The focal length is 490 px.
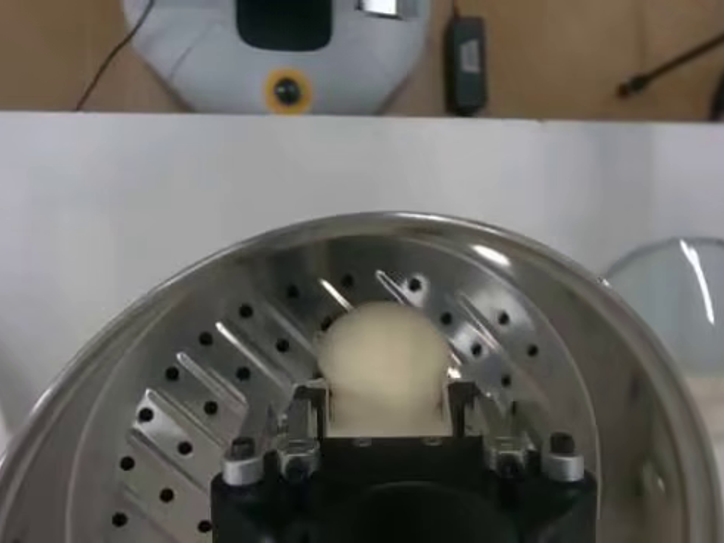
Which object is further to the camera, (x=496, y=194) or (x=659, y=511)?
(x=496, y=194)

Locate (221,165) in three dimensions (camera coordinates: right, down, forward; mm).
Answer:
(-108, -81, 376)

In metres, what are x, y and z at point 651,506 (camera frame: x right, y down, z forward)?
(0.145, 0.117, 0.238)

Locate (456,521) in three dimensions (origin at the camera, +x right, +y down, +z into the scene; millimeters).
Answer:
(24, 64, 122)

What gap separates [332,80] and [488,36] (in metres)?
0.537

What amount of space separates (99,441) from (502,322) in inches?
8.36

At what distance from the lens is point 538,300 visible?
257mm

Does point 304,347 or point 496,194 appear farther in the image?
point 496,194

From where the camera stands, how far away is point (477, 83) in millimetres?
1174

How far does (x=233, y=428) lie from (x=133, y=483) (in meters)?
0.054

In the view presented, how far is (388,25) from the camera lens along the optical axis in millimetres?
930

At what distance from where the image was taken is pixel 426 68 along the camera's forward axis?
119.0 centimetres

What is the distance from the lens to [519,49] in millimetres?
1223

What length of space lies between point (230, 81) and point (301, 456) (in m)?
0.848

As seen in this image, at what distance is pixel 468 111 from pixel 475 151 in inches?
33.13

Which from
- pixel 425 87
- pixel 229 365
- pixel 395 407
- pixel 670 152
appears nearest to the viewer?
pixel 395 407

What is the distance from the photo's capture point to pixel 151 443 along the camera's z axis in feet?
0.769

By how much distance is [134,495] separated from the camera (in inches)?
9.21

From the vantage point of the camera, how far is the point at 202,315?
23.4 cm

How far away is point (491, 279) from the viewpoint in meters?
0.264

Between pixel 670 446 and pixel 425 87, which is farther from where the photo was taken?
pixel 425 87

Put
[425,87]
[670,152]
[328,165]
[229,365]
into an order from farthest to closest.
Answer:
[425,87] > [670,152] > [328,165] > [229,365]

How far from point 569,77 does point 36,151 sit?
4.124 ft
